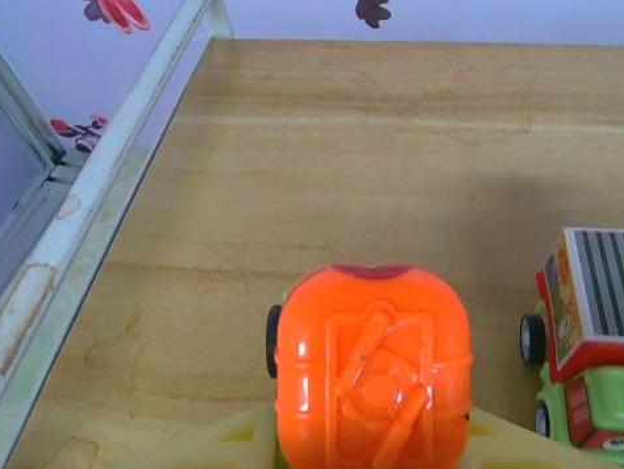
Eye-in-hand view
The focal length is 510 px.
What's the camera depth reading for the point at <45, 293> (m)? Answer in JSON. Answer: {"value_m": 0.139}
Quick one: depth of the red-topped truck at <615, 336> (m)? Answer in JSON. Answer: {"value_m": 0.098}
What distance is the orange-topped car at <371, 376> from the camera at (m)? Answer in JSON. Answer: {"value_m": 0.063}
Find the depth of the point at <575, 103>. Report lengths in m. Answer in JSON. Answer: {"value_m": 0.189}
How far off is the point at <191, 245> from whoever took this picture (m)? Answer in JSON. Answer: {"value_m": 0.171}
For this image, determine the depth of the point at <183, 407>. Report lengths in m. Answer in JSON. Answer: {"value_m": 0.139}
What depth does the camera see the point at <274, 241> at (m)? Answer in JSON. Answer: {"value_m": 0.168}
What depth would a depth sensor at the camera report for the point at <275, 65> (m)? Answer in JSON. Answer: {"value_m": 0.225}
